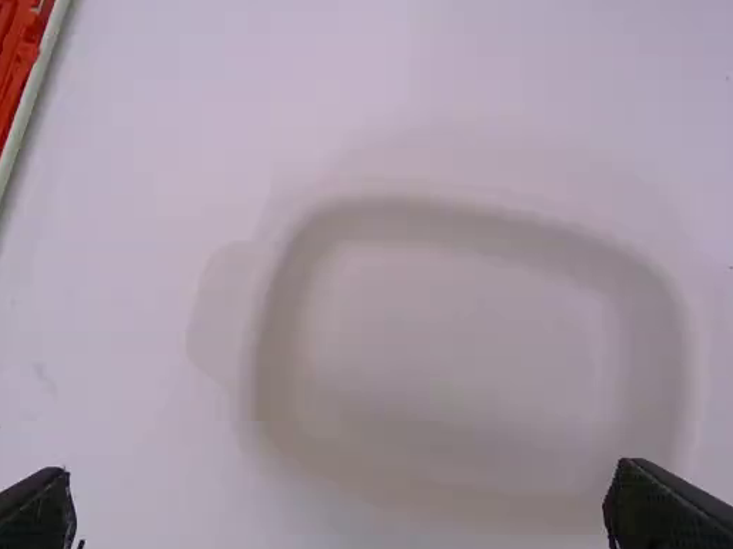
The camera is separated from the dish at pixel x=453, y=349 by 10.8 inches.
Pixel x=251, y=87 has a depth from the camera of 12.1 inches.
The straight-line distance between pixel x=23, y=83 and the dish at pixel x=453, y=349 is 10.5 inches.
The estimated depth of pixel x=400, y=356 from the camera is 10.8 inches.
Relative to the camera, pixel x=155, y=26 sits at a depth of 12.4 inches.
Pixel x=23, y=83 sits 11.5 inches from the camera.
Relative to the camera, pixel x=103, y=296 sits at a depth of 11.0 inches.
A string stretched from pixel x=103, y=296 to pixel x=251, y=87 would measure 5.4 inches.
